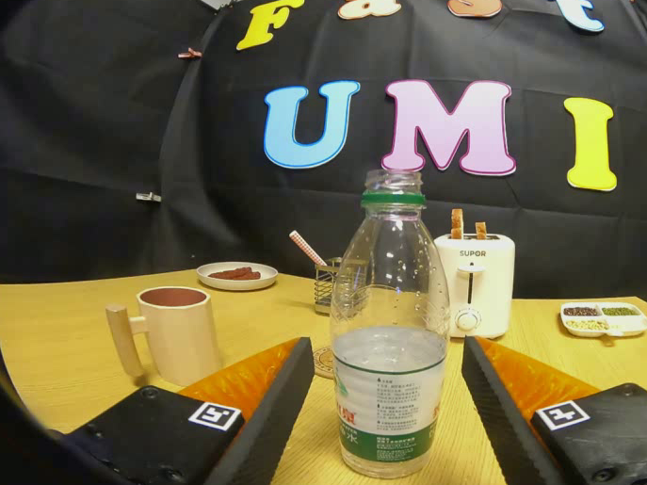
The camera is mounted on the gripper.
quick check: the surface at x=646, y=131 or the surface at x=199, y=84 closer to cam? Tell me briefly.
The surface at x=646, y=131.
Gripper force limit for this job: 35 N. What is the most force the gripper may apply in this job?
The gripper may apply at most 35 N.
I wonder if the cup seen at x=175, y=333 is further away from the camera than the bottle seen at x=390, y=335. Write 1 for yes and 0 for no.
1
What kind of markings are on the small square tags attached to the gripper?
The tags have black-and-white geometric markings.
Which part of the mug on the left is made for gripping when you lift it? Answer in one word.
Handle
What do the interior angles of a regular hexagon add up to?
They add up to 720 degrees.
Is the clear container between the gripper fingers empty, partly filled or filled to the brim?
It is partly filled with a clear liquid.
